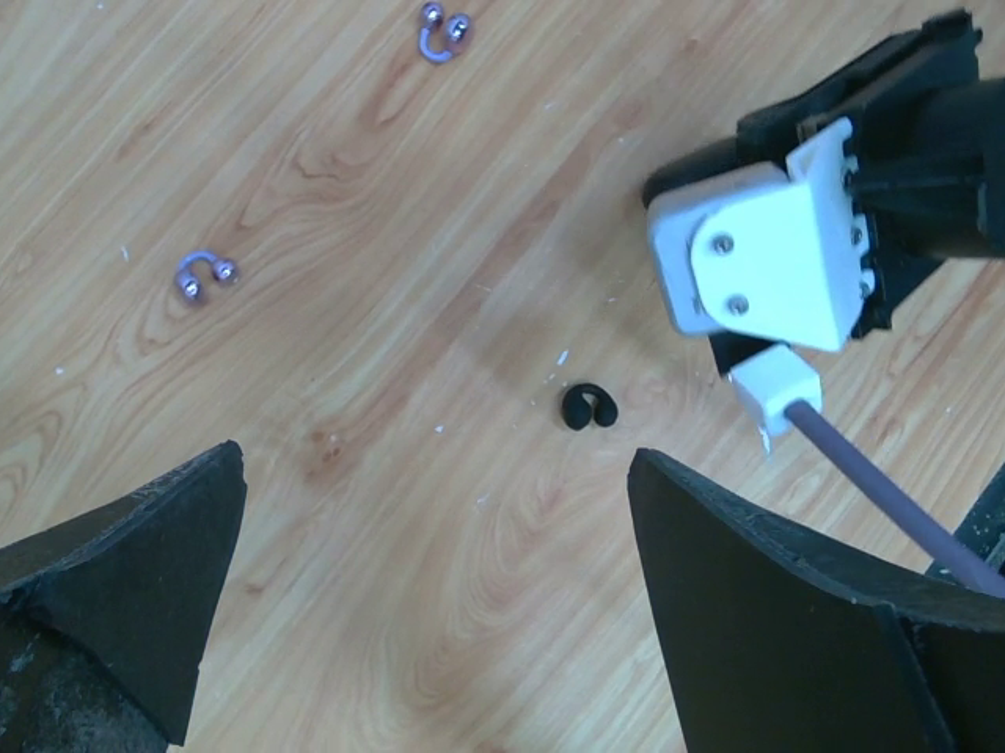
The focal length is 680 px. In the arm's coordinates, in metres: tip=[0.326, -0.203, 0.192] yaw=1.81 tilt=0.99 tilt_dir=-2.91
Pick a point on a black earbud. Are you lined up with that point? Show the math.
Black earbud: at (580, 411)
Where the gripper would land, going straight down: (430, 456)
Gap right in the picture ≈ 0.071 m
Gap up in the picture ≈ 0.023 m
Picture right, in the arm's axes = (cos(yaw), sin(yaw)) = (cos(1.81), sin(1.81)) = (-0.237, 0.972)
Picture up, in the arm's axes = (-sin(yaw), cos(yaw)) = (-0.972, -0.237)
Move = gap right · picture right + gap up · picture up = 0.071 · (-0.237, 0.972) + 0.023 · (-0.972, -0.237) = (-0.039, 0.064) m
Goal = tip + move = (0.326, -0.203) + (-0.039, 0.064) = (0.287, -0.139) m
Length of the move = √((-0.039)² + 0.064²) = 0.075 m
Lined up (within 0.02 m)? 0.075 ≥ 0.02, so no
